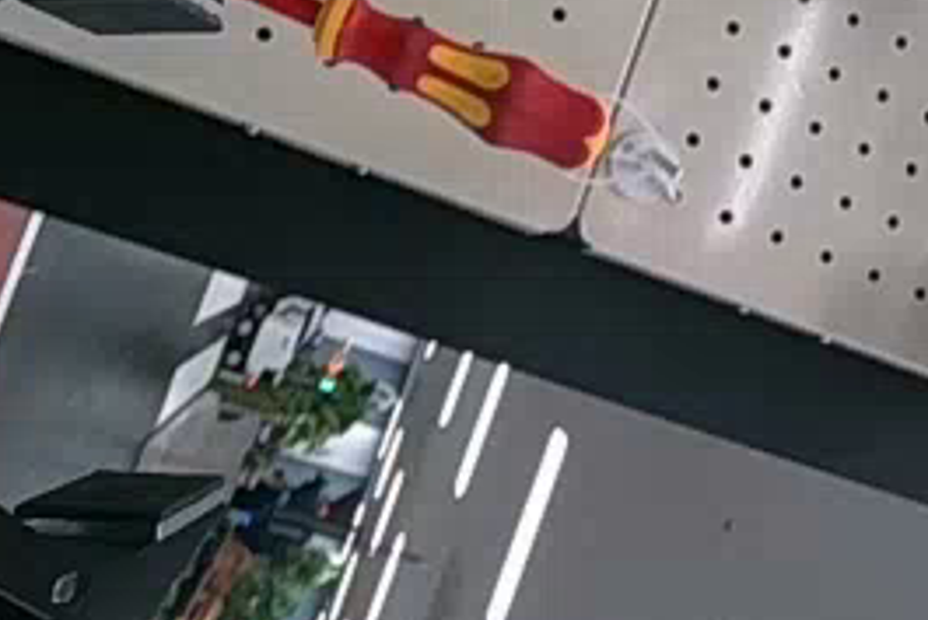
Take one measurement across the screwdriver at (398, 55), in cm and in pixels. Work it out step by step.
Physical size ≈ 2.2 cm
Edges: (385, 83), (416, 20)
Size in the image = √((416 - 385)² + (83 - 20)²) = 70 px
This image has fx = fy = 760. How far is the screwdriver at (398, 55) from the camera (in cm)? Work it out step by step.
Distance = focal length · physical size / size in the image = 760 · 2.2 / 70 = 23.9 cm
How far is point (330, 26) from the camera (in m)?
0.234
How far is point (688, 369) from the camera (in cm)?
40.2
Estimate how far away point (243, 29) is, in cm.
32.3
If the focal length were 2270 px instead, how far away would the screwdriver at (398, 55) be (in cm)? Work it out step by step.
Distance = focal length · physical size / size in the image = 2270 · 2.2 / 70 = 71.3 cm
